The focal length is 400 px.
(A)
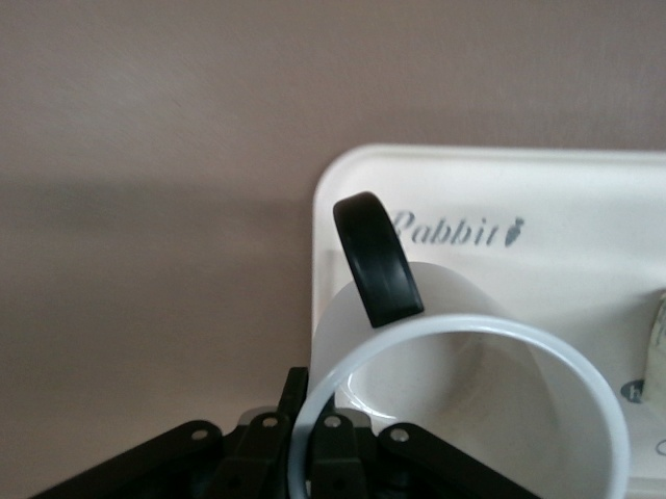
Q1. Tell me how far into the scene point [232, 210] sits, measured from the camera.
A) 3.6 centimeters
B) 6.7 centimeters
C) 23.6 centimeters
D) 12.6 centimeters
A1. C)

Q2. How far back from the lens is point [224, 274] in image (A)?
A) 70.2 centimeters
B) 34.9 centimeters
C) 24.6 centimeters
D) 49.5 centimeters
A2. C)

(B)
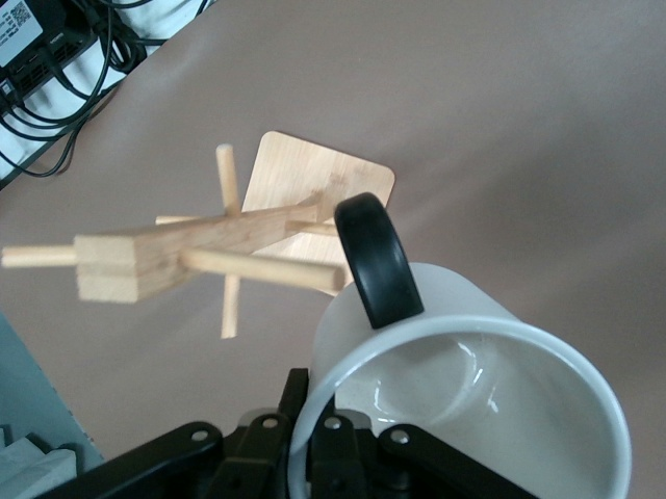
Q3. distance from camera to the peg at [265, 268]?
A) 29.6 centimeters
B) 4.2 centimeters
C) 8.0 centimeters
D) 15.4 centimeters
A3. D)

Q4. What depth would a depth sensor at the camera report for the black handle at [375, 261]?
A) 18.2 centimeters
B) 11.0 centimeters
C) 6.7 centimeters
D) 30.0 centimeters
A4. B)

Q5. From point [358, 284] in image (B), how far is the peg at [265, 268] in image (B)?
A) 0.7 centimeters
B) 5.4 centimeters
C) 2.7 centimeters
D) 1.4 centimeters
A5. B)

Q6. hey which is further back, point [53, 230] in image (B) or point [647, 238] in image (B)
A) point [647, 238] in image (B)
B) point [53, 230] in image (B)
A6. B)

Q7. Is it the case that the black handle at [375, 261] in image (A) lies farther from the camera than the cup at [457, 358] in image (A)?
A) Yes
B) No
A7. B)

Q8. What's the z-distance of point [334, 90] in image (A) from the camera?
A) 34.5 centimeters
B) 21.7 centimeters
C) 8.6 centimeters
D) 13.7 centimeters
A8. B)

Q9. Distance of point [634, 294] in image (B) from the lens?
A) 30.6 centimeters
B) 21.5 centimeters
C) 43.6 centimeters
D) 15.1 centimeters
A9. C)

